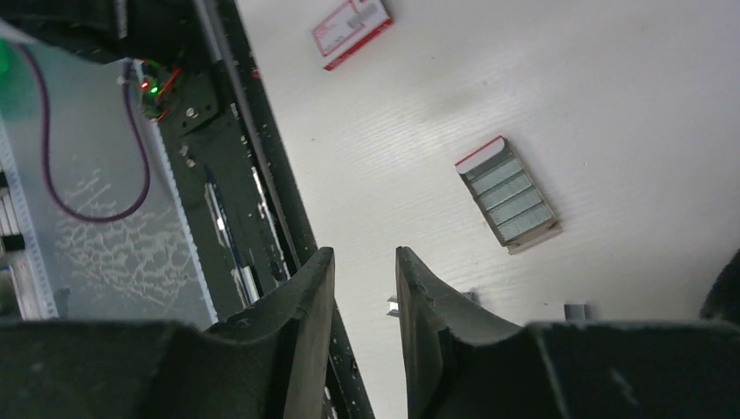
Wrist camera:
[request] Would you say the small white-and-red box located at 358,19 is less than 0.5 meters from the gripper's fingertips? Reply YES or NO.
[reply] YES
